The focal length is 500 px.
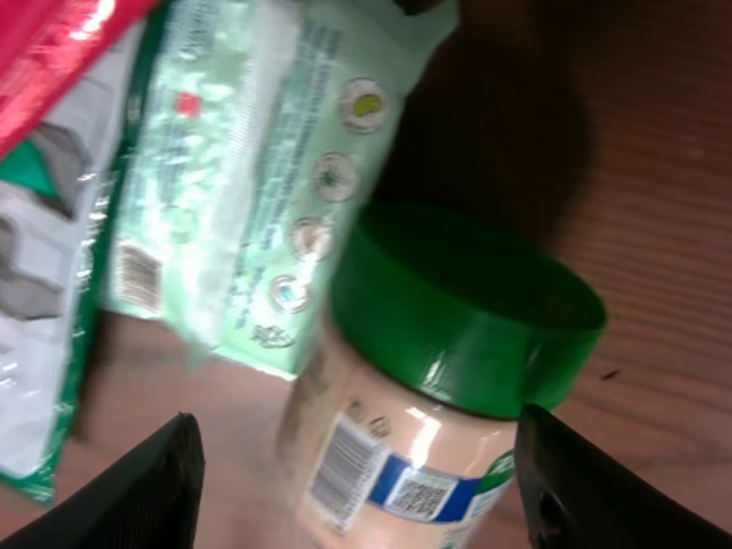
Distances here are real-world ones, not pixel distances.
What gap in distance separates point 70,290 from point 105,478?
0.307ft

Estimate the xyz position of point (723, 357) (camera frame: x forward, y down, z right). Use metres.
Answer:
(0.175, 0.029, 0.124)

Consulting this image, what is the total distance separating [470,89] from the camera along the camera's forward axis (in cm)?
14.1

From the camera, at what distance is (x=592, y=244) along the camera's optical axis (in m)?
0.159

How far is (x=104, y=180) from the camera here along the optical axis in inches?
5.04

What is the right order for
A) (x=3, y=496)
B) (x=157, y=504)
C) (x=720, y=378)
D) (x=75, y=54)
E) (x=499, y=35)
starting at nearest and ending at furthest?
(x=157, y=504), (x=75, y=54), (x=499, y=35), (x=720, y=378), (x=3, y=496)

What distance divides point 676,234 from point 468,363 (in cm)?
9.8

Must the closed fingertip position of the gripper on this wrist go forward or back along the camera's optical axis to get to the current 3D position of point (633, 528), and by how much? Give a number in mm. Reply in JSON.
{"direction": "back", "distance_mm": 37}

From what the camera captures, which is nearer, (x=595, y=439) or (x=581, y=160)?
(x=581, y=160)

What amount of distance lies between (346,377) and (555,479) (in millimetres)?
49

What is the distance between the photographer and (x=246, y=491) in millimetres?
211

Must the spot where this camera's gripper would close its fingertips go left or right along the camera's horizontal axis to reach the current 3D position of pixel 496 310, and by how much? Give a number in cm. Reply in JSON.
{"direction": "right", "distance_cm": 3.0}

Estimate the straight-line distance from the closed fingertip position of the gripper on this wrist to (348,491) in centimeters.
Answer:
2.9

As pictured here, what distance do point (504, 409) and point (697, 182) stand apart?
0.099 m

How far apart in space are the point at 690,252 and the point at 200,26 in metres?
0.157

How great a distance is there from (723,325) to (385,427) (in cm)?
13.2

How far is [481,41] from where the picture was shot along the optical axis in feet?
0.445

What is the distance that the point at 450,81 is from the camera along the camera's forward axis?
0.460 ft

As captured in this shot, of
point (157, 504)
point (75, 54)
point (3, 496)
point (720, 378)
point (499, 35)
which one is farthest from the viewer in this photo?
point (3, 496)

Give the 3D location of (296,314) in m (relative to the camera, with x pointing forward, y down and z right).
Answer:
(0.146, 0.012, -0.021)

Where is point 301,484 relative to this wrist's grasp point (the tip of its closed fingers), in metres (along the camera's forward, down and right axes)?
(0.031, 0.019, -0.013)

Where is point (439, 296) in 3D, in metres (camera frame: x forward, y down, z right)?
(0.100, 0.004, 0.015)

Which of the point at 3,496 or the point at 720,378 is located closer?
the point at 720,378

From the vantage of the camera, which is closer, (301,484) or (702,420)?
(301,484)

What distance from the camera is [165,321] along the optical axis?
0.161m

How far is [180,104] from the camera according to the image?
12.1cm

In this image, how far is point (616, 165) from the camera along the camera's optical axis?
0.148 metres
